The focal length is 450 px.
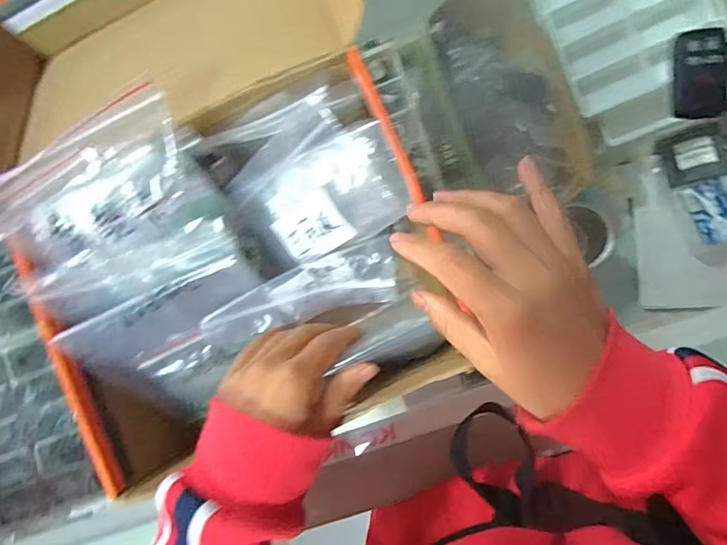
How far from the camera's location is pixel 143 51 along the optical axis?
0.465 meters

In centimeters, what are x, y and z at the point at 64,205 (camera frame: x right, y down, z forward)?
(-19.0, -4.2, 30.0)

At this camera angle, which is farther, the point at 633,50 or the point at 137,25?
the point at 633,50

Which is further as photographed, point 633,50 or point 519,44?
point 519,44

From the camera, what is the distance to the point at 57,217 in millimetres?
305

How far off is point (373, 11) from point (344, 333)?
1033 mm

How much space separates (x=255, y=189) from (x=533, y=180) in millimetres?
189

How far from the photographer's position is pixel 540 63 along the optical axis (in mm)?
586

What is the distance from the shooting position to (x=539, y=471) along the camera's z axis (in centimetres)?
32.6

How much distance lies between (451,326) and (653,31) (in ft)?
1.734

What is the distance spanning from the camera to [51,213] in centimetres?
30.6

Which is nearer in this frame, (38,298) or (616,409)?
(616,409)

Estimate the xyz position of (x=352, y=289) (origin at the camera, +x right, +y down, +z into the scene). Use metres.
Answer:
(-0.007, 0.013, 0.334)

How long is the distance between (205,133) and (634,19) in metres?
0.527

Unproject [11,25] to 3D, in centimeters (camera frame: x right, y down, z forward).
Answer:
(-30.8, -21.6, 41.9)

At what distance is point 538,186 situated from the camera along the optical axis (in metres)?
0.232

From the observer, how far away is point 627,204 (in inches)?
23.81

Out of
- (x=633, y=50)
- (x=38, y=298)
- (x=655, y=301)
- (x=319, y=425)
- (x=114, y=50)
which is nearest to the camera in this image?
(x=319, y=425)

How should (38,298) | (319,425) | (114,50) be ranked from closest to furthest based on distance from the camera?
(319,425) < (38,298) < (114,50)

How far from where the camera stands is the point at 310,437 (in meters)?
0.258

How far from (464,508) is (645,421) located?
0.179m

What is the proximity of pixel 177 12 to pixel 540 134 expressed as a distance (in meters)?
0.439

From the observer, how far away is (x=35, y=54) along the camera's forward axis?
44.3cm
